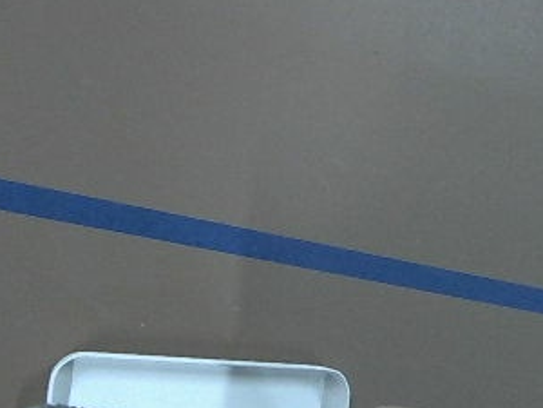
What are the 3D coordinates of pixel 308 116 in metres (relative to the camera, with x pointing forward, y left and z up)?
(0.314, -0.014, 0.032)

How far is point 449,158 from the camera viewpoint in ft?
1.091

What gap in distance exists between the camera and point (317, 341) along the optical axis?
0.311 meters

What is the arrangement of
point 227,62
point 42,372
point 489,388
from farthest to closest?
point 489,388 → point 227,62 → point 42,372

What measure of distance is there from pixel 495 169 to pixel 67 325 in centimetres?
17.7

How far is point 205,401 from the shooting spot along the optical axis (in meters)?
0.295

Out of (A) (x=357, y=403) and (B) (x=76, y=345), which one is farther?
(A) (x=357, y=403)

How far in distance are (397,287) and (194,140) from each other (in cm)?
9.6

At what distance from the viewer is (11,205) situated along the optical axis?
0.278 meters

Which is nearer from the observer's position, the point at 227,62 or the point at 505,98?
the point at 227,62

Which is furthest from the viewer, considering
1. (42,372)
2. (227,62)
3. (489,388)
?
(489,388)

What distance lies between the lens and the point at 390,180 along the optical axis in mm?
323

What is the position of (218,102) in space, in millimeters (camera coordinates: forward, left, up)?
(302, 19, 36)

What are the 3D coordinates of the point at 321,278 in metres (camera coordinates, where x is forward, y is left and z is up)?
(0.313, -0.019, -0.028)

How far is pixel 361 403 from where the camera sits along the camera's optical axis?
316 mm

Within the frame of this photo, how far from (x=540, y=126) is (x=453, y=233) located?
6.1 centimetres

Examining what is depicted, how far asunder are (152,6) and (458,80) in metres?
0.124

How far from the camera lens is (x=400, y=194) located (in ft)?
1.065

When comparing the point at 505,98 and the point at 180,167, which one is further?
the point at 505,98

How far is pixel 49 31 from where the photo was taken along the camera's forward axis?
0.284m

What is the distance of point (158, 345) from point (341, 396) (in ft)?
0.234

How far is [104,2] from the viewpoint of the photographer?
0.954ft

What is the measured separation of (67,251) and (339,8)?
0.442ft
